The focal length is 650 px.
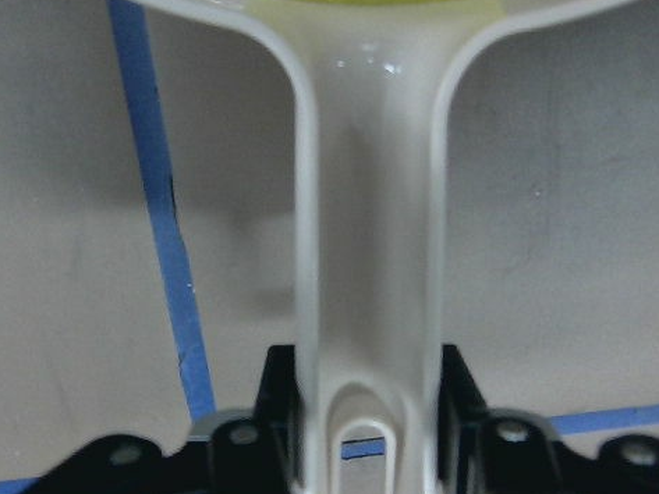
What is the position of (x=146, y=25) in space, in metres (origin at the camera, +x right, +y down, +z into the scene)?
(-0.054, -0.066, 0.191)

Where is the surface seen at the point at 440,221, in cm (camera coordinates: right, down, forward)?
(2.5, -0.6, 14.7)

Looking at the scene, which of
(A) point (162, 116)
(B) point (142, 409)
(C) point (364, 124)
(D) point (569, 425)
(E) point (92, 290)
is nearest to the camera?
(C) point (364, 124)

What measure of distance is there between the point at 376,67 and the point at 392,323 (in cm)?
5.9

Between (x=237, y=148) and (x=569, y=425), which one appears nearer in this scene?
(x=237, y=148)

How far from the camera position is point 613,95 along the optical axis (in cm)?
21.5

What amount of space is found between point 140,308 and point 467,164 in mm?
123

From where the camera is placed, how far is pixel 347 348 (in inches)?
5.99

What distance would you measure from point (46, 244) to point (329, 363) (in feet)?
0.381

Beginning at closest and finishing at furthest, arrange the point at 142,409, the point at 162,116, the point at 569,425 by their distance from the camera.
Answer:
1. the point at 162,116
2. the point at 142,409
3. the point at 569,425

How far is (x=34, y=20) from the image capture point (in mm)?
187

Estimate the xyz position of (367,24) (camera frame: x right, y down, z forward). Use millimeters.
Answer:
(9, -53, 154)

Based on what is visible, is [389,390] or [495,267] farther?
[495,267]

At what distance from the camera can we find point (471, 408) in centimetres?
12.4

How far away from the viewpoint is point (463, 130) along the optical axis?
0.214 m

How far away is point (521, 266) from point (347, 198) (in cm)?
11.0

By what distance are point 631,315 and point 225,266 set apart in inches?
6.06

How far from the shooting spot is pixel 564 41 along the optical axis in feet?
0.678

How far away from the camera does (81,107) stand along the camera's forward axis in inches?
7.82

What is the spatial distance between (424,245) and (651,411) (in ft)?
0.584

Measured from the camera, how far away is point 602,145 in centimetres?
22.2

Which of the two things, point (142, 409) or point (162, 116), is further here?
point (142, 409)

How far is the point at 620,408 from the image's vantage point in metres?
0.267
